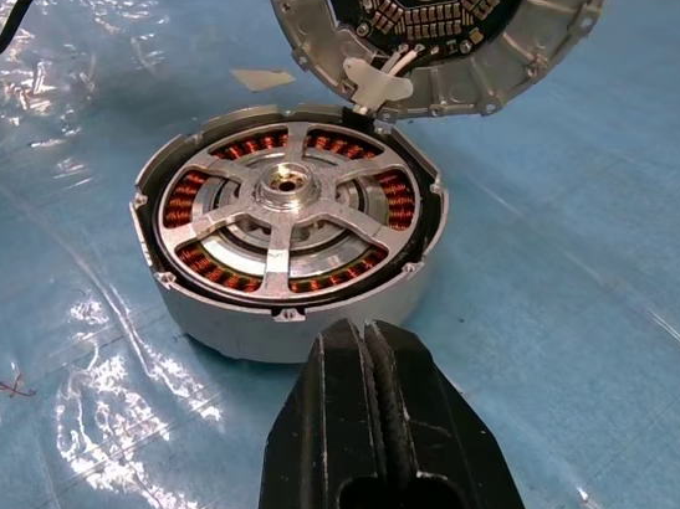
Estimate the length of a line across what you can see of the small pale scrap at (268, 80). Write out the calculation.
Actual size ≈ 2.8 cm
Edge pixels: (237, 79), (292, 81)
Size in the image = √((292 − 237)² + (81 − 79)²) = 55 px
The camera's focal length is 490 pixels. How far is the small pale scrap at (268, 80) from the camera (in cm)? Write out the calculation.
Distance = focal length × actual size / size in the image = 490 × 2.8 / 55 = 24.9 cm
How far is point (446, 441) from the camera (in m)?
0.065
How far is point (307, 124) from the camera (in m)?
0.166
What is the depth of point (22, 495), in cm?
12.5
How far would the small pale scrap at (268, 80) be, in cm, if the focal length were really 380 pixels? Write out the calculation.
Distance = focal length × actual size / size in the image = 380 × 2.8 / 55 = 19.3 cm
